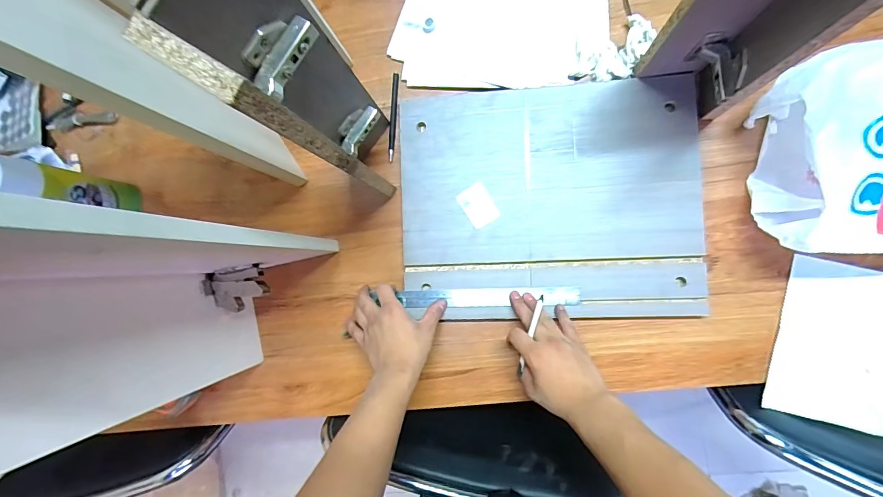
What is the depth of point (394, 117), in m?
0.622
